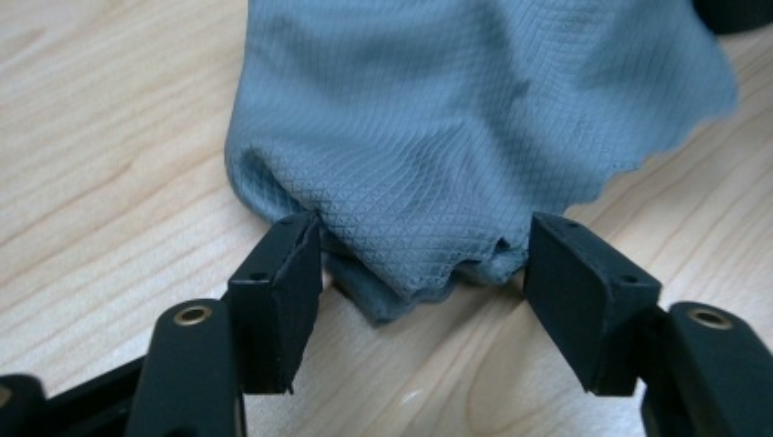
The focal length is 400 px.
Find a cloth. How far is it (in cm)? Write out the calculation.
Location: (456, 119)
Opposite edges: (226, 162), (642, 162)
Size in pixels = 642 − 226 = 416 px
Actual size ≈ 10.8 cm
Distance from the camera = focal length × actual size ÷ size in pixels = 400 × 10.8 ÷ 416 = 10.4 cm
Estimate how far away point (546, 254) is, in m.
0.08
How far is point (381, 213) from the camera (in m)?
0.09
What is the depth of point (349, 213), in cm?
8.5
